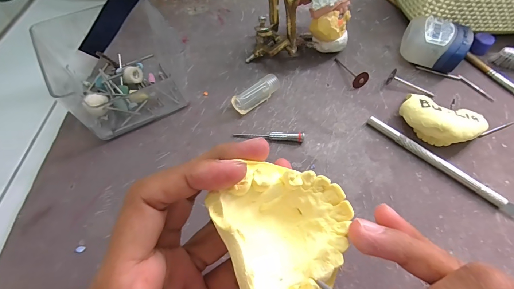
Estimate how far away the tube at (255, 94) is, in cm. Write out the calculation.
Edge pixels: (234, 108), (278, 79)
Real span across the view ≈ 4.9 cm
Span in the image = √((278 - 234)² + (108 - 79)²) = 53 px
Focal length ≈ 270 px
Depth = focal length · real span / span in the image = 270 · 4.9 / 53 = 25.0 cm
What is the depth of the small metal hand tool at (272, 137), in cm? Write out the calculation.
Edge pixels: (232, 136), (304, 137)
Real span across the view ≈ 6.1 cm
Span in the image = √((304 - 232)² + (137 - 136)²) = 72 px
Depth = focal length · real span / span in the image = 270 · 6.1 / 72 = 22.9 cm
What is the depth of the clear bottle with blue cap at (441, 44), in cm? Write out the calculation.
Edge pixels: (403, 32), (466, 53)
Real span across the view ≈ 6.9 cm
Span in the image = √((466 - 403)² + (53 - 32)²) = 66 px
Depth = focal length · real span / span in the image = 270 · 6.9 / 66 = 28.2 cm
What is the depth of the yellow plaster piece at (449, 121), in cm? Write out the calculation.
Edge pixels: (401, 104), (485, 131)
Real span across the view ≈ 7.6 cm
Span in the image = √((485 - 401)² + (131 - 104)²) = 88 px
Depth = focal length · real span / span in the image = 270 · 7.6 / 88 = 23.3 cm
